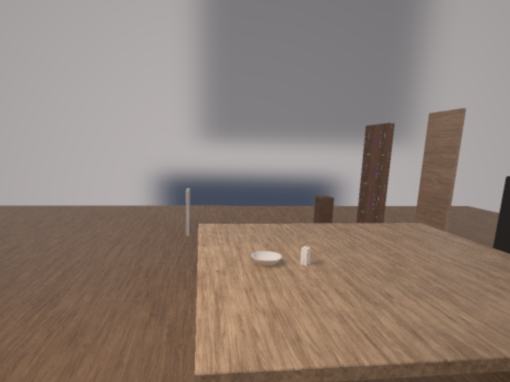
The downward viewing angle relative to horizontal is 7°.
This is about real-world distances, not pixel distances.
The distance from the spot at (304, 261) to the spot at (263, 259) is 0.12 m.
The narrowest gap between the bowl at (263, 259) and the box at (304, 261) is 0.06 m.
